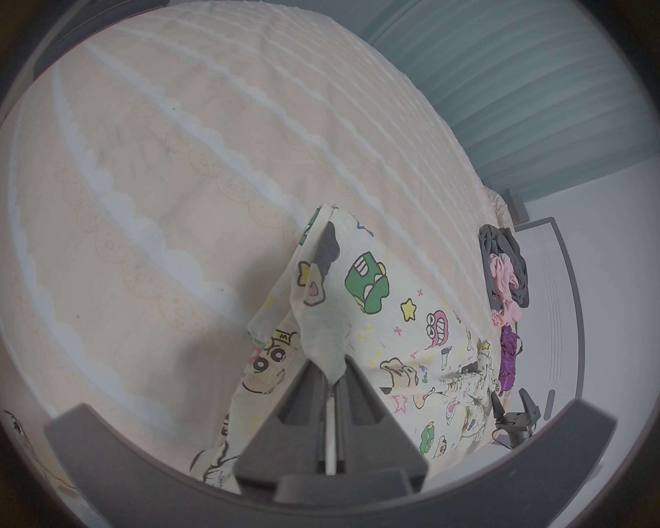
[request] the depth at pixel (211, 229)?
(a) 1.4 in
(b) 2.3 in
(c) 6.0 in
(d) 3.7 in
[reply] (d)
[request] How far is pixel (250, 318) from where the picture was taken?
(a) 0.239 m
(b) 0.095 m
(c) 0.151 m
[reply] (b)
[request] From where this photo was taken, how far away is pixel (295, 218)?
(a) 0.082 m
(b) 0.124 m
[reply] (b)
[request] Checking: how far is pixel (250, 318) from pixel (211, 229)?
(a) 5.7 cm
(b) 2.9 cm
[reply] (a)
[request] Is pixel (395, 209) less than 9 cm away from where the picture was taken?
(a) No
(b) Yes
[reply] (a)
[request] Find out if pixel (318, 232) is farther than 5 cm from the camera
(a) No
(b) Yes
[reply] (b)
